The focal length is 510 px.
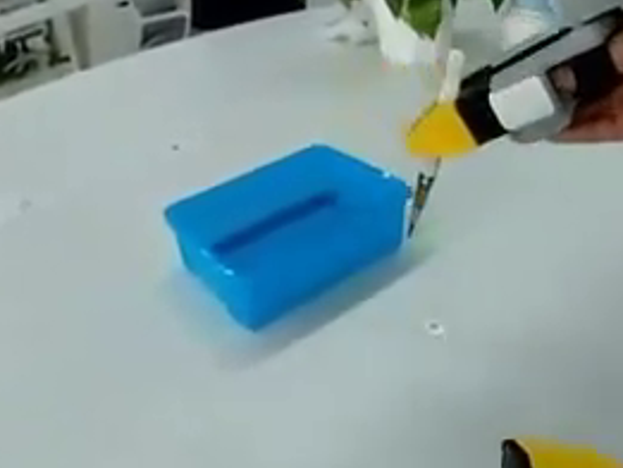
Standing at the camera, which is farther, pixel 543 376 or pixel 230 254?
pixel 230 254

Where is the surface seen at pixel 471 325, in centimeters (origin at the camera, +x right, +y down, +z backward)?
(11.4, 6.5, -34.2)

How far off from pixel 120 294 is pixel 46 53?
4636 mm

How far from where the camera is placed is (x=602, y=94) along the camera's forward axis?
22.5 centimetres

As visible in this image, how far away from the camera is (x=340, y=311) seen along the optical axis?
1.200 feet

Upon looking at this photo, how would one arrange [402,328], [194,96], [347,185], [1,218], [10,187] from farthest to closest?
1. [194,96]
2. [10,187]
3. [1,218]
4. [347,185]
5. [402,328]

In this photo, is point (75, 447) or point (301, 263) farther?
point (301, 263)

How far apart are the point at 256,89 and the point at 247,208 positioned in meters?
0.380

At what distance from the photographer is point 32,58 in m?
3.975

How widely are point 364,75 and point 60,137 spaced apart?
0.488m

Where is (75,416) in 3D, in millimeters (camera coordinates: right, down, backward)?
(-152, 124, -293)

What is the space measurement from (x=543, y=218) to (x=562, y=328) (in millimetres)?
137

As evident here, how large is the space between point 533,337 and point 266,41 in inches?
34.01

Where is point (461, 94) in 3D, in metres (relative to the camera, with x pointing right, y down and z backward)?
(0.079, -0.070, -0.246)

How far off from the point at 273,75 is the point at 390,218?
19.61 inches

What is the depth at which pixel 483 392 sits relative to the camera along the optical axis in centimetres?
29.6

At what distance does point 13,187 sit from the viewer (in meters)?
0.563

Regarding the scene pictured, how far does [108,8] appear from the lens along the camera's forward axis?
230.3 cm

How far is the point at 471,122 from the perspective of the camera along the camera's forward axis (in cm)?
24.7

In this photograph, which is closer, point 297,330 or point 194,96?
point 297,330

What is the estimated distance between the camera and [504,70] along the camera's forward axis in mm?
235

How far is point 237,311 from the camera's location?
349 millimetres

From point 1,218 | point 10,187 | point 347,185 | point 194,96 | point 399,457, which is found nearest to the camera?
point 399,457
